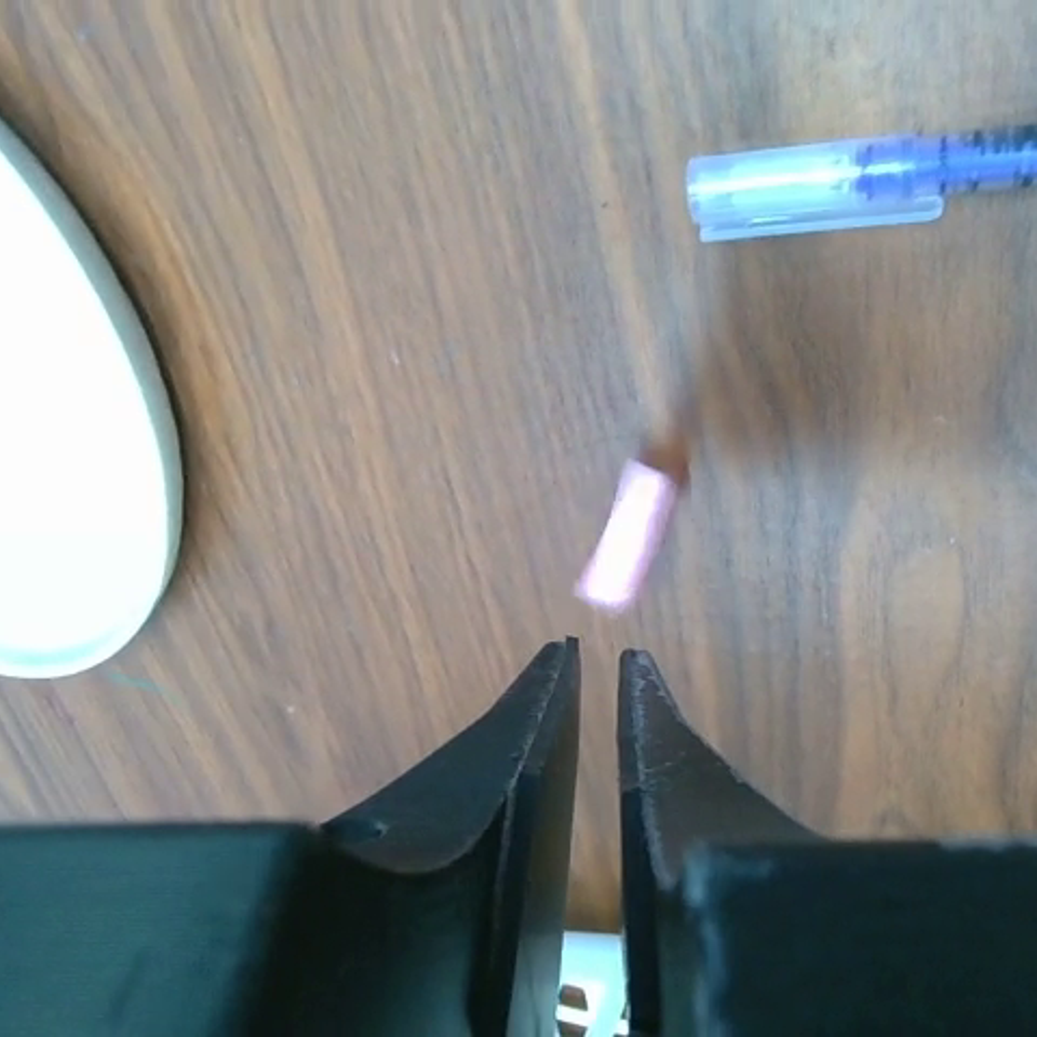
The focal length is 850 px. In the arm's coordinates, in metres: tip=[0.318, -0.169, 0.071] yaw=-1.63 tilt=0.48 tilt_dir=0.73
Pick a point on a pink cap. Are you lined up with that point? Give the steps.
Pink cap: at (610, 584)
Where the gripper would land: (690, 519)
Offset right in the picture ≈ -0.015 m
Offset up in the picture ≈ -0.015 m
Picture right, in the arm's axes = (cos(yaw), sin(yaw)) = (cos(-1.63), sin(-1.63)) = (-0.059, -0.998)
Picture up, in the arm's axes = (-sin(yaw), cos(yaw)) = (0.998, -0.059)
Move = offset right × picture right + offset up × picture up = -0.015 × (-0.059, -0.998) + (-0.015) × (0.998, -0.059) = (-0.014, 0.016) m
New position = tip + move = (0.318, -0.169) + (-0.014, 0.016) = (0.304, -0.153) m
Distance to move = √((-0.014)² + 0.016²) = 0.021 m
Lined up (within 0.02 m)? 0.021 ≥ 0.02, so no
